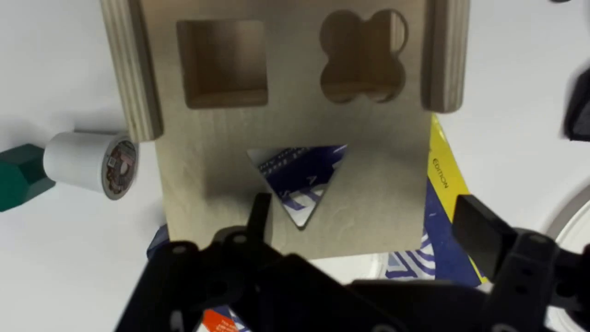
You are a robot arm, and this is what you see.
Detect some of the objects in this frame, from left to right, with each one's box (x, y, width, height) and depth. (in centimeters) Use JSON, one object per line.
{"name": "green hexagonal block", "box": [0, 144, 55, 68], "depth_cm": 23.3}
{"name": "wooden shape sorter box", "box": [102, 0, 367, 259], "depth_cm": 16.0}
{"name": "white plate", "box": [310, 253, 78, 32], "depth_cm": 27.5}

